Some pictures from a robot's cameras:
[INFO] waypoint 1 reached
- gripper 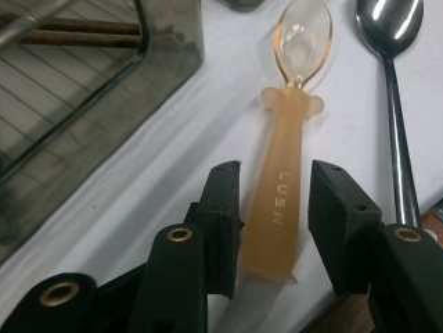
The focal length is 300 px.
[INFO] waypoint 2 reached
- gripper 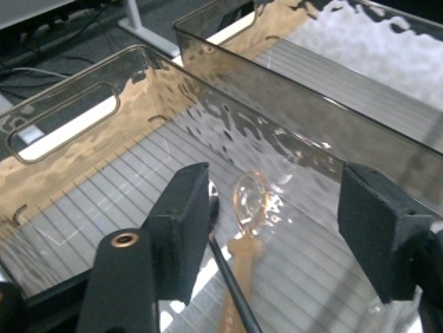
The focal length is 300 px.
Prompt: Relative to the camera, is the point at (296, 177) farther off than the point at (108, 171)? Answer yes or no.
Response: no

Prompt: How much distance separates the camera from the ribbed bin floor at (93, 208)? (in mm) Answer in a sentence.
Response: I'd estimate 241 millimetres.

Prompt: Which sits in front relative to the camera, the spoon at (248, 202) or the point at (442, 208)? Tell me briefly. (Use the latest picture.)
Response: The point at (442, 208), by the look of it.

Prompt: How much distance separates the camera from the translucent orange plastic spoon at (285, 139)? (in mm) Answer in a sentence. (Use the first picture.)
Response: Its depth is about 102 millimetres.

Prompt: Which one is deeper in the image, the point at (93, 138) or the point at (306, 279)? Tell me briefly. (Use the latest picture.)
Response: The point at (93, 138), I'd say.

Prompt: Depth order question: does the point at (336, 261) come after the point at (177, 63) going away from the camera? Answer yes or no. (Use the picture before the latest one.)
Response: no

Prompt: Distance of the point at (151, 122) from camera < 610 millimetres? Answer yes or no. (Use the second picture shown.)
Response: yes

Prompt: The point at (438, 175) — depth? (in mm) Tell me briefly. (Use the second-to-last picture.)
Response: Roughly 121 millimetres from the viewpoint.

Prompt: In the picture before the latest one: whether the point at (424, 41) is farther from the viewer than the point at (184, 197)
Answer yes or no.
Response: yes

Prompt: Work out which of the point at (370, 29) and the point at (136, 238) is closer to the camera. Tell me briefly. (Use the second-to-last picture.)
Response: Should be the point at (136, 238).

